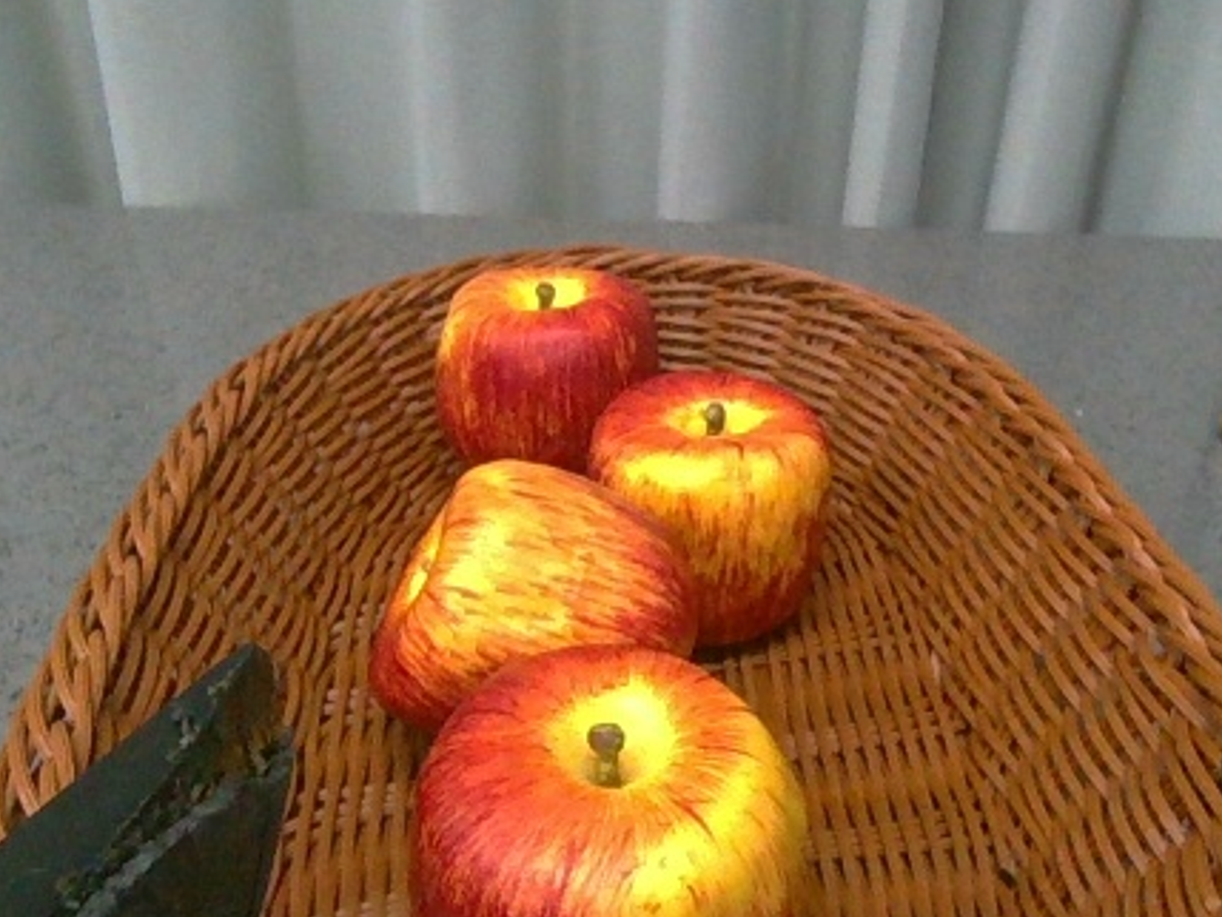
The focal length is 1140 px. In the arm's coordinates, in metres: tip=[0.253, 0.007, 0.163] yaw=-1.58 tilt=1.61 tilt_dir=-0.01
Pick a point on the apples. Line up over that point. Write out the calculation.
Apples: at (611, 861)
Spot straight below the gripper: below the picture
Error right in the picture ≈ -0.009 m
Error up in the picture ≈ 0.044 m
Picture right, in the arm's axes = (cos(yaw), sin(yaw)) = (cos(-1.58), sin(-1.58)) = (-0.009, -1.000)
Picture up, in the arm's axes = (-sin(yaw), cos(yaw)) = (1.000, -0.009)
Move = error right × picture right + error up × picture up = -0.009 × (-0.009, -1.000) + 0.044 × (1.000, -0.009) = (0.044, 0.009) m
Target = tip + move = (0.253, 0.007) + (0.044, 0.009) = (0.297, 0.016) m
Length of the move = √(0.044² + 0.009²) = 0.045 m
Lined up before moving (within 0.02 m)? 0.045 ≥ 0.02, so no
